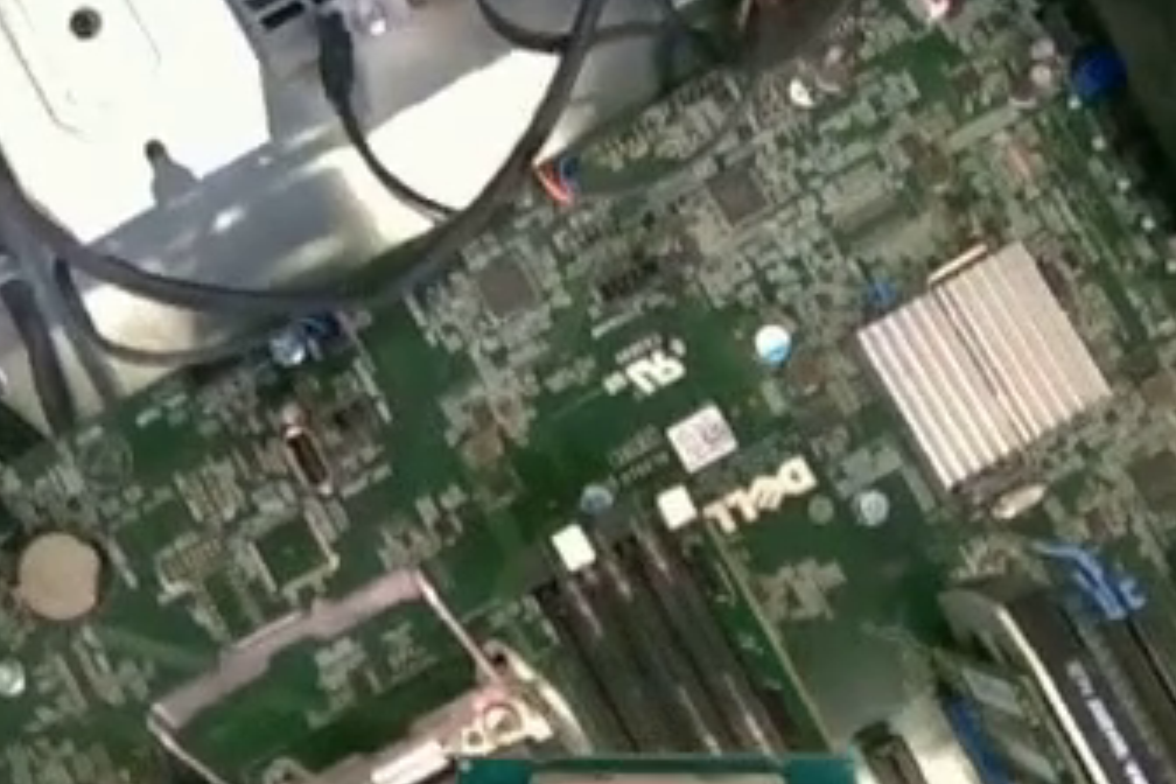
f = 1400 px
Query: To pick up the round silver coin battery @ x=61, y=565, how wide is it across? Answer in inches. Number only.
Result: 0.8
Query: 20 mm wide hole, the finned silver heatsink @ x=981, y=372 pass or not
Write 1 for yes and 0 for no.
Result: 0
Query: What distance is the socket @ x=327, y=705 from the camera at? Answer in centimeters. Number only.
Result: 32.0
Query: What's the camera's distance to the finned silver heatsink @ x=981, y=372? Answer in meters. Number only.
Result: 0.315
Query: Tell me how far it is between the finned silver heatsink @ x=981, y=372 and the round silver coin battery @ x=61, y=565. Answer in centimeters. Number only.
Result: 21.5
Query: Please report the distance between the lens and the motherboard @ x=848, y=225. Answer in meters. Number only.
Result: 0.326
